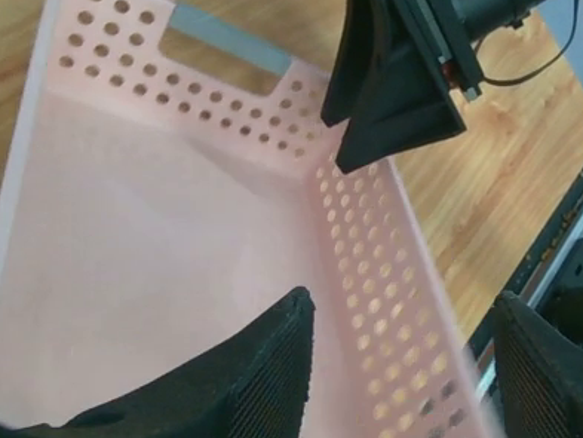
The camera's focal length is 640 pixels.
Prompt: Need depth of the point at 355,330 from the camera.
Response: 381 millimeters

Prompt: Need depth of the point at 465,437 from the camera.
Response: 288 millimeters

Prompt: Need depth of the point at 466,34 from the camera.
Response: 332 millimeters

